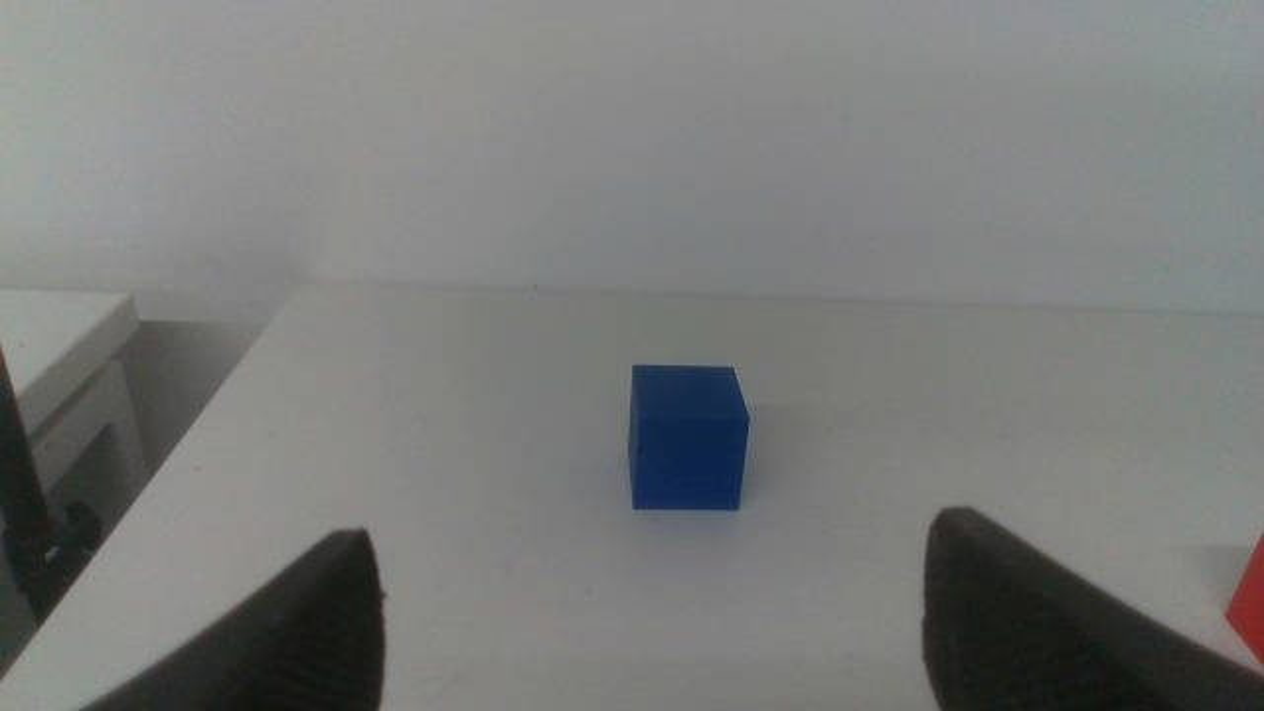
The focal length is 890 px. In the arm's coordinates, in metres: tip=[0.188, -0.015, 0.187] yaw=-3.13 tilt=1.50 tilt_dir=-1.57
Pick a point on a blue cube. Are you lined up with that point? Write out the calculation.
Blue cube: pixel (692, 417)
Going straight down, the gripper lands: below the image
Offset right in the image ≈ 0.032 m
Offset up in the image ≈ 0.244 m
Image right, in the arm's axes = (cos(yaw), sin(yaw)) = (cos(-3.13), sin(-3.13)) = (-1.000, -0.012)
Image up, in the arm's axes = (-sin(yaw), cos(yaw)) = (0.012, -1.000)
Move = offset right * image right + offset up * image up = 0.032 * (-1.000, -0.012) + 0.244 * (0.012, -1.000) = (-0.029, -0.244) m
New position = tip + move = (0.188, -0.015) + (-0.029, -0.244) = (0.159, -0.259) m
Distance to move = sqrt((-0.029)^2 + (-0.244)^2) = 0.246 m
Lined up (within 0.02 m)? 0.246 >= 0.02, so no
